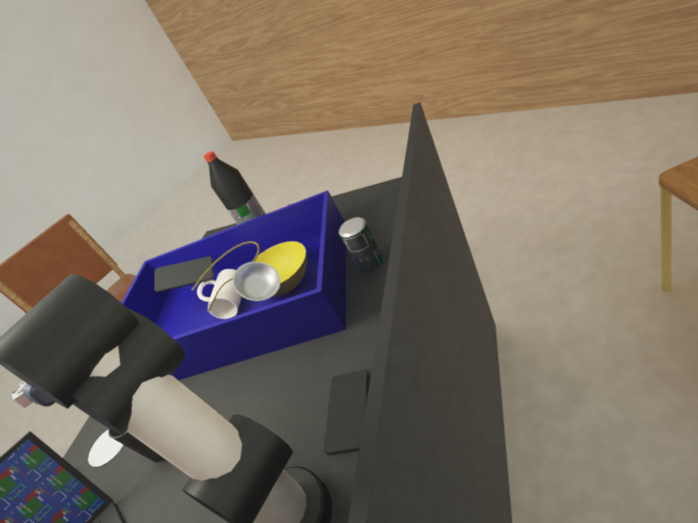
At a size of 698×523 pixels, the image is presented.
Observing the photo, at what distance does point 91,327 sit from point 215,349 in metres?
0.538

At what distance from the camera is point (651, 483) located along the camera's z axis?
1.171 m

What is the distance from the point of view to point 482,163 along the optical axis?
2595 mm

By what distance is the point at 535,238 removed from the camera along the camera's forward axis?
6.519 ft

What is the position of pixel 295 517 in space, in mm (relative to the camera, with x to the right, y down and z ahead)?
(-76, 364, 655)

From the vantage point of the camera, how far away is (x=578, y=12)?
7.605ft

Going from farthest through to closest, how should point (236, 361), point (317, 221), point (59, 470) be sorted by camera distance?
point (317, 221) → point (236, 361) → point (59, 470)

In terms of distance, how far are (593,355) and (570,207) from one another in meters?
0.801

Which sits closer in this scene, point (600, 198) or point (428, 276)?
point (428, 276)

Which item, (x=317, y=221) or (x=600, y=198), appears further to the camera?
(x=600, y=198)

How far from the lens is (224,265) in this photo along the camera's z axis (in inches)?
53.65

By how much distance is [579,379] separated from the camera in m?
1.446

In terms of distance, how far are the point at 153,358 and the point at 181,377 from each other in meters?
0.586

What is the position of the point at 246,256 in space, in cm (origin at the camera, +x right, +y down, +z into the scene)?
(-29.9, -1.4, 134.3)

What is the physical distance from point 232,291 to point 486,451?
28.75 inches

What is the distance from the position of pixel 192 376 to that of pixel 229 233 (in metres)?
0.412

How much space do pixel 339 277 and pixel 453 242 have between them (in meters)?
0.369

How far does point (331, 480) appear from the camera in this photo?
730mm

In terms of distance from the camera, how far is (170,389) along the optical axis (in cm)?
54.6

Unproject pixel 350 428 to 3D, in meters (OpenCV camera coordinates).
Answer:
(0.002, 0.282, 0.778)

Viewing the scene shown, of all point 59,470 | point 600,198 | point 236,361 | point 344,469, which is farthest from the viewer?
point 600,198

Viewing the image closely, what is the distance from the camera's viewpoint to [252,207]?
130.2cm
